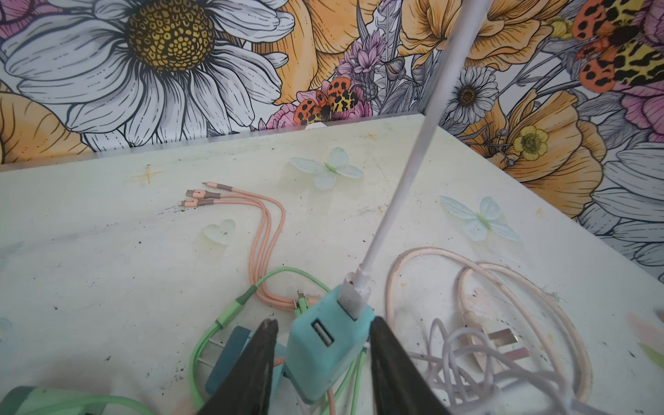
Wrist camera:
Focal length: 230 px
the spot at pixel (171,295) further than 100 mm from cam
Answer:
yep
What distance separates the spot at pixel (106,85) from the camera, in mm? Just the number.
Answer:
305
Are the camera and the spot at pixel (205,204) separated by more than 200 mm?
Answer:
yep
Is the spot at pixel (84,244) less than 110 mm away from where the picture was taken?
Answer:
nope
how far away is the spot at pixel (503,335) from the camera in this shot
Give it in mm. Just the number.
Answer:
201
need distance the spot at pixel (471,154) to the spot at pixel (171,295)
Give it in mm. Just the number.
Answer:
550
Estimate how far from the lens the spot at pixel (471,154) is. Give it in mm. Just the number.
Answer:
484
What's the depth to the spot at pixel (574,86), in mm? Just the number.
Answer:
406
